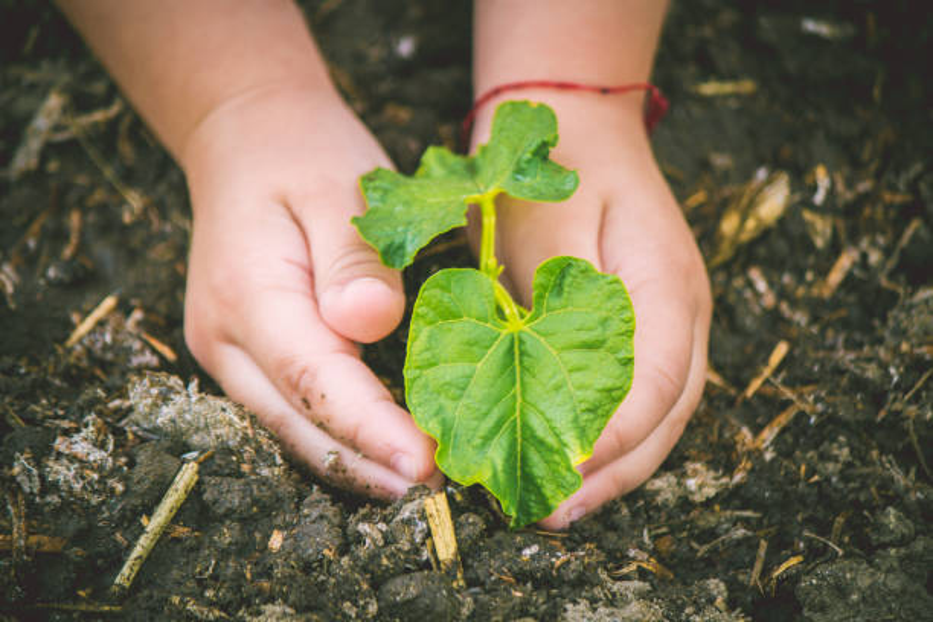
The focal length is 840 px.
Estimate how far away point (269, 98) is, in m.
0.226
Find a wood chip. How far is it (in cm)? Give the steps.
Position in the image: (444, 535)
Opposite edges: (433, 494), (458, 586)
Span in pixels = √((458 - 433)² + (586 - 494)²) = 95 px
Physical span ≈ 1.9 cm
Depth = focal length × physical span / span in pixels = 840 × 1.9 / 95 = 16.8 cm
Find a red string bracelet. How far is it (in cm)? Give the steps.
Position in the image: (650, 109)
Opposite edges: (473, 102), (663, 96)
Span in pixels = √((663 - 473)² + (102 - 96)²) = 190 px
Physical span ≈ 5.5 cm
Depth = focal length × physical span / span in pixels = 840 × 5.5 / 190 = 24.3 cm
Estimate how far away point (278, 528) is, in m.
0.169
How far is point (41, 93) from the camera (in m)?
0.269
